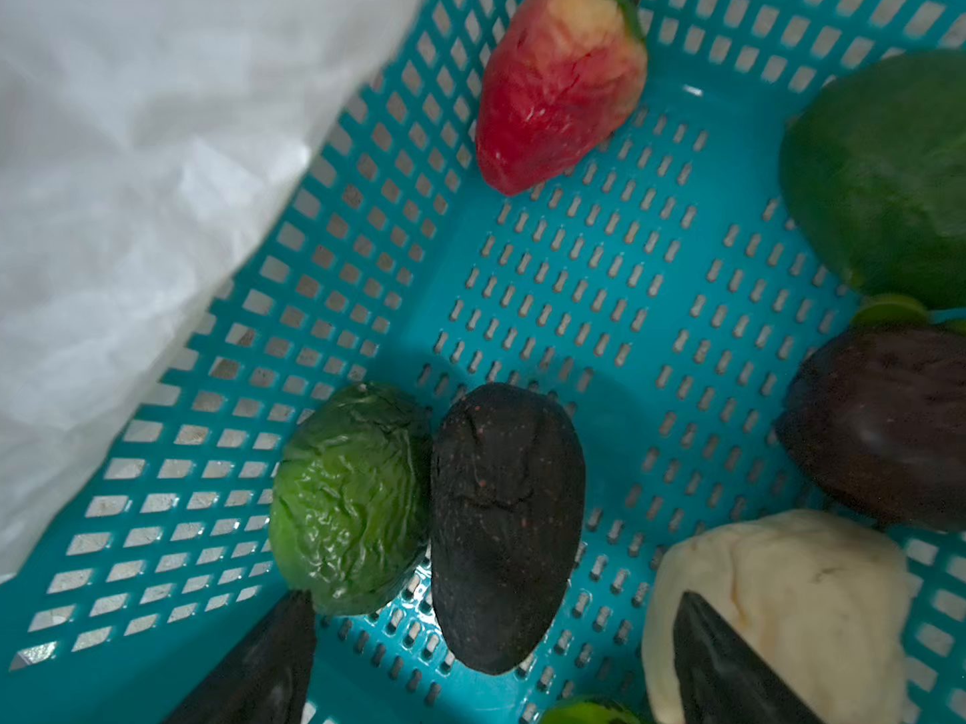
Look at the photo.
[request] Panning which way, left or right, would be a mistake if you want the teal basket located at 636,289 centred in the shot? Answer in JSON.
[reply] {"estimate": "left"}
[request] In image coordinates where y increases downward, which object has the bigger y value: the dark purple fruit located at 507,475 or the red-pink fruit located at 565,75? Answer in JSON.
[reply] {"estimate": "the dark purple fruit"}
